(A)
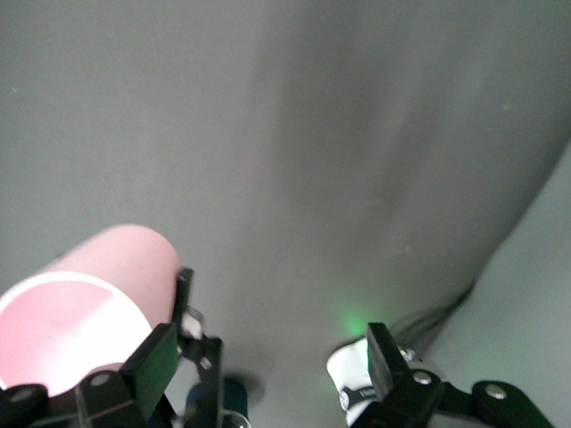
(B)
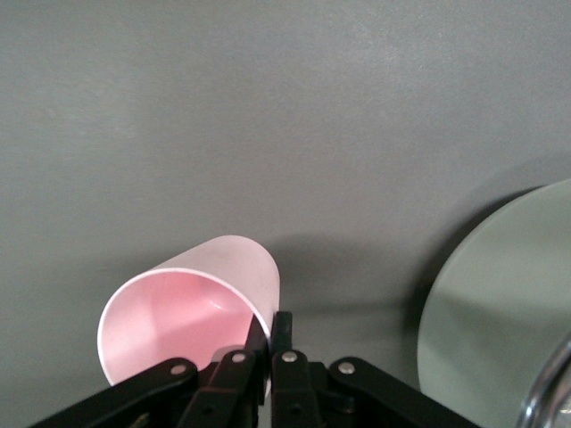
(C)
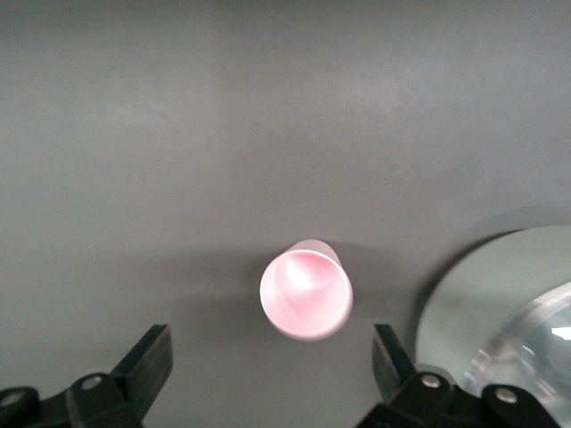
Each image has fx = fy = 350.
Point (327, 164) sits 347 mm from the camera.
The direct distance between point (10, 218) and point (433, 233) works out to 469 mm.
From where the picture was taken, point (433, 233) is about 345 mm away.
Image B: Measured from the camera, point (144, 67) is 247 mm away.
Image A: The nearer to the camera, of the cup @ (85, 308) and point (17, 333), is point (17, 333).
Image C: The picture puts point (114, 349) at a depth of 404 mm.
